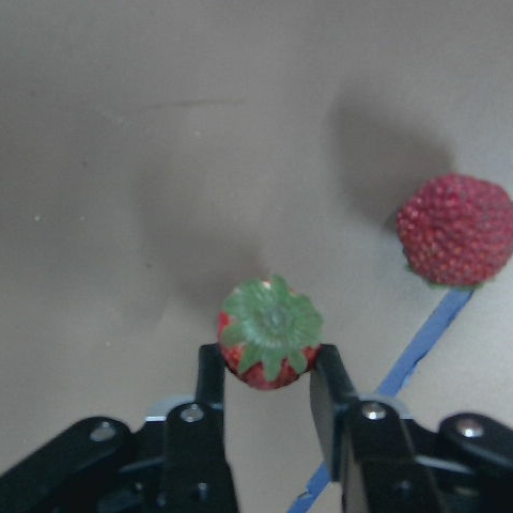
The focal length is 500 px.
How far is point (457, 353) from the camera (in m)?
0.191
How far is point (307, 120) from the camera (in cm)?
13.5
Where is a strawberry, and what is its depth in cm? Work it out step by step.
Position in the image: (461, 223)
Edges: (415, 273), (501, 188)
Span in the image = sqrt((501 - 415)^2 + (273 - 188)^2) = 121 px
Real span: about 3.2 cm
Distance = focal length * real span / span in the image = 500 * 3.2 / 121 = 13.2 cm
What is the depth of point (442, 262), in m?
0.134
